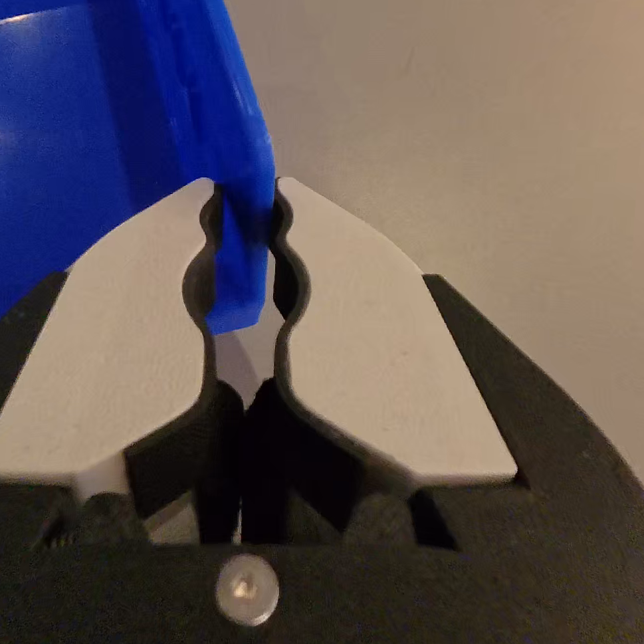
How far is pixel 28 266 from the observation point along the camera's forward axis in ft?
0.614

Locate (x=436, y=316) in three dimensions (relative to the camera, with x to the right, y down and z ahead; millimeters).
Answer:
(18, -2, 92)

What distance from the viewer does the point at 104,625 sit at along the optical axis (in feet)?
0.167

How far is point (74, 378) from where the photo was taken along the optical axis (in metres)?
0.074

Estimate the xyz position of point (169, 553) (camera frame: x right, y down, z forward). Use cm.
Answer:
(-1.6, 2.2, 5.6)

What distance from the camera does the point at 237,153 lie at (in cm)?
11.8

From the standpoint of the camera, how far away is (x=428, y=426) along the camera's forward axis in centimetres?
7.6

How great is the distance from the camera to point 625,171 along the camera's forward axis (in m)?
0.232

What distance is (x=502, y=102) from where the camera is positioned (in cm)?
23.4

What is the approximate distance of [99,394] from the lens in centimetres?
7.3

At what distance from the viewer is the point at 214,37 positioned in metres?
0.114

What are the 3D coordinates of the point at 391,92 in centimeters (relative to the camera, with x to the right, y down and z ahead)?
(3.0, -10.3, 22.8)
